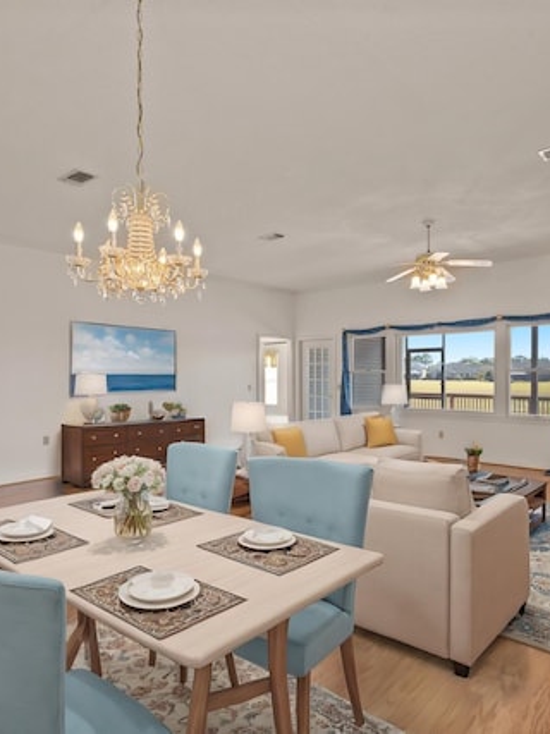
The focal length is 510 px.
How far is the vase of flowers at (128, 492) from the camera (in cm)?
186.4
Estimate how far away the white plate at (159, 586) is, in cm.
142.8
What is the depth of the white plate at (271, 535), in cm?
186.0
